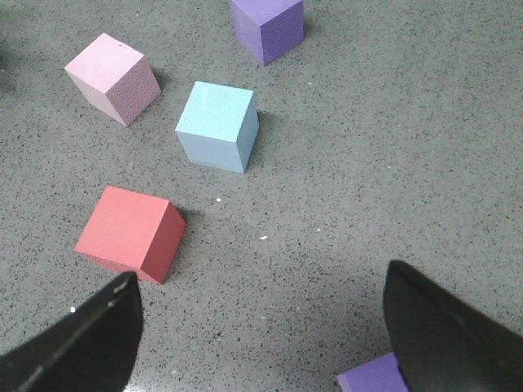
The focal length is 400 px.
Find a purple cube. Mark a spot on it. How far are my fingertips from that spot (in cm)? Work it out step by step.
Where the fingertips would meet: at (269, 297), depth ~ 11.7 cm
Purple cube: at (267, 24), depth ~ 43.0 cm
Ahead = object depth - fingertip depth = 43.0 - 11.7 = 31.3 cm
Right of the fingertips ~ 0.6 cm
Down from the fingertips ~ -20.4 cm
Total distance = sqrt(ahead**2 + right**2 + down**2) = sqrt(31.3**2 + 0.6**2 + (-20.4)**2) = 37.4 cm
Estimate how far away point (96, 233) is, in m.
0.34
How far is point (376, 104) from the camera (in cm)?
44.3
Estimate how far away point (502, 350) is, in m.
0.07
